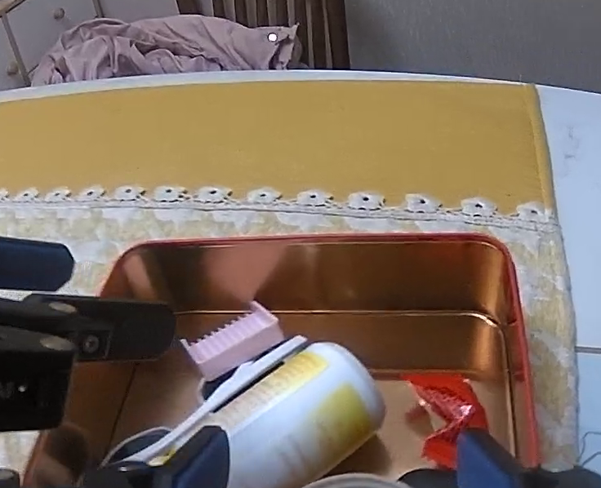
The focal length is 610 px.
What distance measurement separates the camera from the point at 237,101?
520 mm

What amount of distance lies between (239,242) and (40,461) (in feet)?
0.440

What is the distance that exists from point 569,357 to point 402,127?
0.232 meters

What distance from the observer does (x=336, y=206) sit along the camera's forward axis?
0.388 meters

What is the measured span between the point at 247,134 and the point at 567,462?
13.41 inches

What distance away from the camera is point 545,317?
295mm

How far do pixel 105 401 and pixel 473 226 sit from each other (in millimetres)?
230

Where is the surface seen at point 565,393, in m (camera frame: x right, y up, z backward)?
(0.124, -0.069, -0.259)

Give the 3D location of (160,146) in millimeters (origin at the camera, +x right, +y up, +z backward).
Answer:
(-114, 80, -485)

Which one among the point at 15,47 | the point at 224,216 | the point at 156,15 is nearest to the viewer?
the point at 224,216

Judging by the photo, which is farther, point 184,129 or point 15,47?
point 15,47

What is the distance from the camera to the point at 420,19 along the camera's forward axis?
3.765 feet

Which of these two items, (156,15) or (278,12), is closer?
(278,12)

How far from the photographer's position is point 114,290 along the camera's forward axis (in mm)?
278

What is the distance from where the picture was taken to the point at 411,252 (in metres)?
0.271

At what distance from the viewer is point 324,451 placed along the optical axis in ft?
0.711

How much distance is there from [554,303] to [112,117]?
42.1 cm

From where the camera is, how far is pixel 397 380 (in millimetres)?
280

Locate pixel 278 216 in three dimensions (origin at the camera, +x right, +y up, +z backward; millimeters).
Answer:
(-14, 18, -390)

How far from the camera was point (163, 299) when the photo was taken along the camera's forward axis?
31.3 cm

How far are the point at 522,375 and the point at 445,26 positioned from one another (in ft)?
3.535

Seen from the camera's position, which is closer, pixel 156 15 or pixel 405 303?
pixel 405 303

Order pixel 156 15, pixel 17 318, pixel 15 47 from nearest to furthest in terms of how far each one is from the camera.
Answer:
pixel 17 318
pixel 15 47
pixel 156 15
